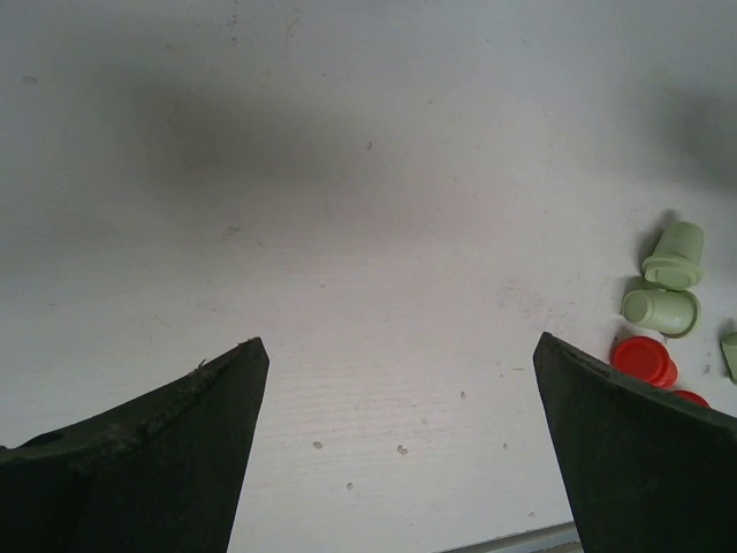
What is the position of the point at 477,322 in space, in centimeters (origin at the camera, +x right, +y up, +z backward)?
(6.7, -2.7, -27.8)

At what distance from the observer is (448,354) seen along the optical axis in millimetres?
272

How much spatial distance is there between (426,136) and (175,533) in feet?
0.72

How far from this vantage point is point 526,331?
0.967 feet

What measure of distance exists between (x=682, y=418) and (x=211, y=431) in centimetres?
9.3

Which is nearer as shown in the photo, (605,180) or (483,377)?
(483,377)

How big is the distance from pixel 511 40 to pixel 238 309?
22.0 cm

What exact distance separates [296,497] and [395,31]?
254 millimetres

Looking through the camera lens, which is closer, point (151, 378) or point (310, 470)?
point (151, 378)

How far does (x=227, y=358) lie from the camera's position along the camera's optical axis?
119 mm

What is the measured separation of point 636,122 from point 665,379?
0.593 feet

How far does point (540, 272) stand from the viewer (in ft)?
0.97

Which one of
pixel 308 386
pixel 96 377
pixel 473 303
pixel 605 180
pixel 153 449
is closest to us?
pixel 153 449

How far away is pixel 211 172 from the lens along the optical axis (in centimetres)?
20.8

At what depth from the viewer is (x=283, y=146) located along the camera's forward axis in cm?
22.0

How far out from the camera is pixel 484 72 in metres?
0.26

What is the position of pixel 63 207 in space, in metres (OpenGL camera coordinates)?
(-0.128, 0.030, -0.187)

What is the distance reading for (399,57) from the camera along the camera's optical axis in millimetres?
239

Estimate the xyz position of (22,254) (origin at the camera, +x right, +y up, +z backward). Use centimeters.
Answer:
(-14.2, 1.0, -18.3)

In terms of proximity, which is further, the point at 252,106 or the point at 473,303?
the point at 473,303

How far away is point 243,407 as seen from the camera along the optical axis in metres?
0.12

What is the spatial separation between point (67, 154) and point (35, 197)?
2.2cm

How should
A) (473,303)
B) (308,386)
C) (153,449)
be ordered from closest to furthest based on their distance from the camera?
1. (153,449)
2. (308,386)
3. (473,303)
